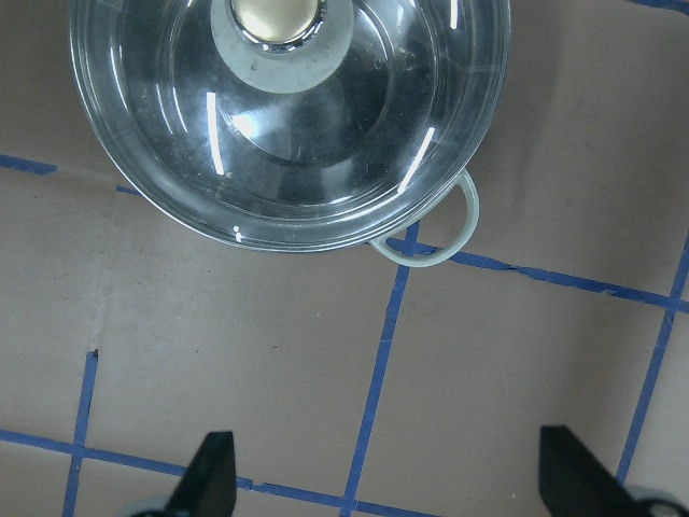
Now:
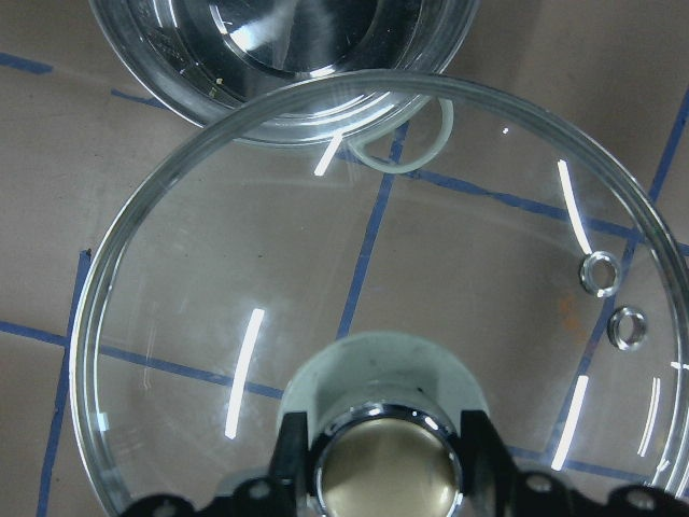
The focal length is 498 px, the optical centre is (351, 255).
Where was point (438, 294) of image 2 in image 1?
[467, 377]
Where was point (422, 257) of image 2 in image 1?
[448, 339]
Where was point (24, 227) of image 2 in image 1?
[28, 331]
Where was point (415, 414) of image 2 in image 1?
moved
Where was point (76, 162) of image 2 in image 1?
[82, 260]
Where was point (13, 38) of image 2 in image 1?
[16, 139]
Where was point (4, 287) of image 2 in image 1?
[8, 394]
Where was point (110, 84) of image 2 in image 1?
[115, 180]
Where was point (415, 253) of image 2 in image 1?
[440, 335]
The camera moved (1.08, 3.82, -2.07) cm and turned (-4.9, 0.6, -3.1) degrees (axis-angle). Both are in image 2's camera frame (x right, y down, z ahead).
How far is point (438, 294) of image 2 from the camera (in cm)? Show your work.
Same point in image 1: (467, 377)
Lens distortion: small
Corrected for the turn = (467, 377) rotated by (4.9, -0.6, 3.1) degrees = (454, 338)
Parallax in y = 338 - 294 = 44 px
Pixels from centre = 338 - 255 = 83 px
Depth = (focal length * move down - pixels from centre * move ahead) / parallax = (498 * 3.82 - 83 * (-2.07)) / 44 = (1902.36 - (-171.81)) / 44 = 2074.17 / 44 = 47.1 cm
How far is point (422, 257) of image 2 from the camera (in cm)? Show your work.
Same point in image 1: (448, 339)
Lens distortion: small
Corrected for the turn = (448, 339) rotated by (4.9, -0.6, 3.1) degrees = (438, 301)
Parallax in y = 301 - 257 = 44 px
Pixels from centre = 301 - 255 = 46 px
Depth = (focal length * move down - pixels from centre * move ahead) / parallax = (498 * 3.82 - 46 * (-2.07)) / 44 = (1902.36 - (-95.22)) / 44 = 1997.58 / 44 = 45.4 cm
